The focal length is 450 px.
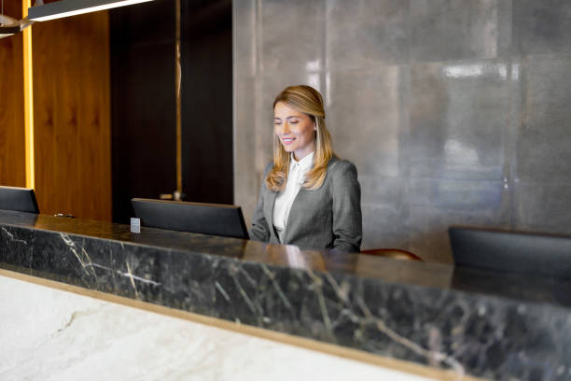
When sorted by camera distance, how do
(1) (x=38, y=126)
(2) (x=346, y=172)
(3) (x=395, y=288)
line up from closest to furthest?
(3) (x=395, y=288)
(2) (x=346, y=172)
(1) (x=38, y=126)

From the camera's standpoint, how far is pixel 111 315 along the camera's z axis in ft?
4.92

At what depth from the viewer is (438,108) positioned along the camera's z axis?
3.58m

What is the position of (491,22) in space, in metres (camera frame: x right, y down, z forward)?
(1.54, -1.25, 3.39)

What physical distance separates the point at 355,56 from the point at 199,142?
171 cm

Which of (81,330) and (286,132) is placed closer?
(81,330)

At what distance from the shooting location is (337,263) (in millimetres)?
1194

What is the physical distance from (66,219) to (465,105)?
288 cm

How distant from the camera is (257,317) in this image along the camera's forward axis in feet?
3.89

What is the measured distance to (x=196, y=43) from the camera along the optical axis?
14.5 feet

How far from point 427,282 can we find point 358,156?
9.79 ft

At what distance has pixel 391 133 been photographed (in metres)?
3.78

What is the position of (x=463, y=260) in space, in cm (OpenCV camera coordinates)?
(47, 19, 121)

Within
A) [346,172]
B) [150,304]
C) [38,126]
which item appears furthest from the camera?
[38,126]

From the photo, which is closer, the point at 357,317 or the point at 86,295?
the point at 357,317

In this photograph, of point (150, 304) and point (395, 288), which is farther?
point (150, 304)

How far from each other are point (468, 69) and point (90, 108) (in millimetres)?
3867

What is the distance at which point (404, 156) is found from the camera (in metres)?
3.73

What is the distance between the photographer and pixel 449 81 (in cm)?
355

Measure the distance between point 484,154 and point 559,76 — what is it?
721 mm

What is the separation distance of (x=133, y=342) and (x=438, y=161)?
112 inches

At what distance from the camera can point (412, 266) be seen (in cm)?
118

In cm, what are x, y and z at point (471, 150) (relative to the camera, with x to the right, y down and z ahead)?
(142, -30, 347)
